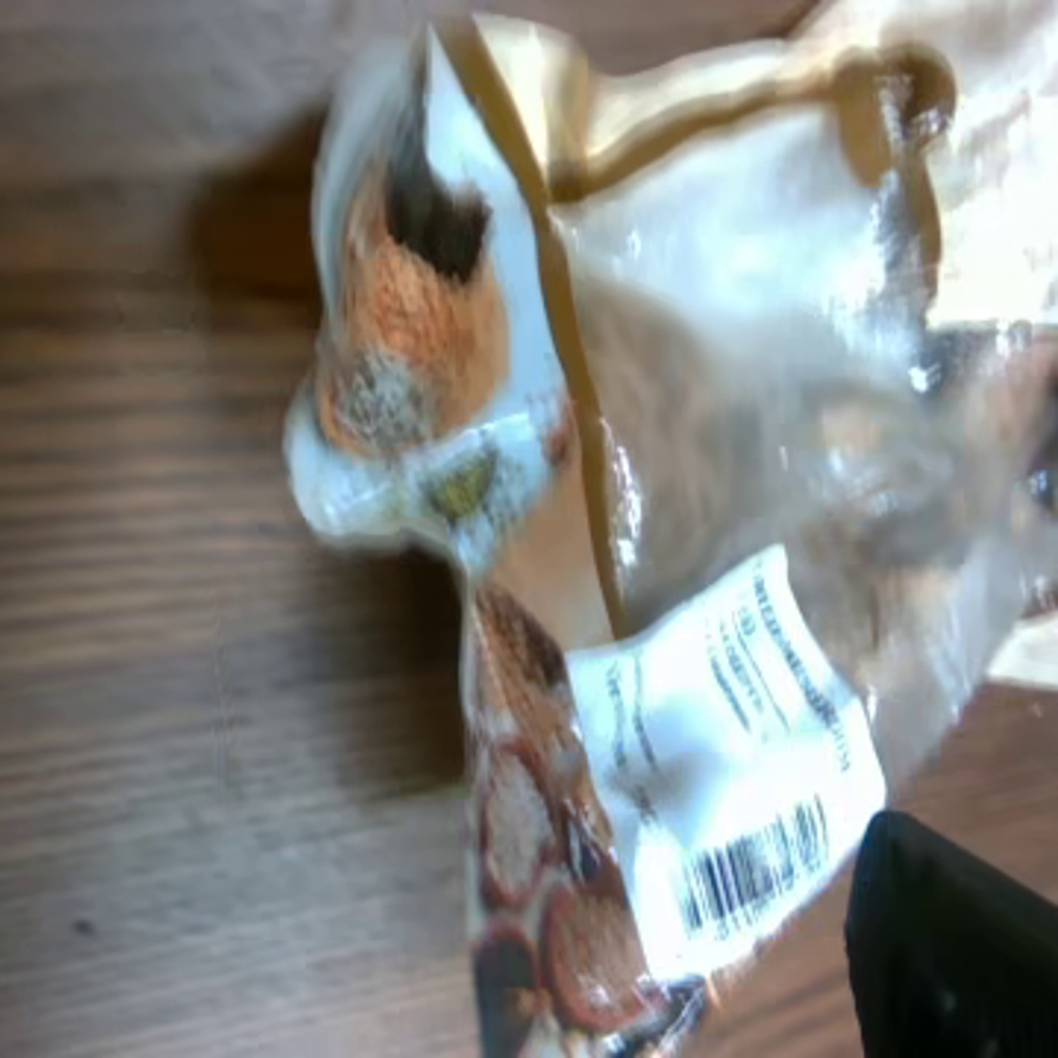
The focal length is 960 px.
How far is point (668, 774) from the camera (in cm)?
8.7
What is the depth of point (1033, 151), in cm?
15.2
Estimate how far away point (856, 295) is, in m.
0.14
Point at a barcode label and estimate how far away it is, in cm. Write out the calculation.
Position in the image: (742, 877)
Edge pixels: (682, 914), (827, 841)
Span in pixels = √((827 - 682)² + (914 - 841)²) = 162 px
Real span ≈ 1.6 cm
Distance = focal length · real span / span in pixels = 960 · 1.6 / 162 = 9.5 cm
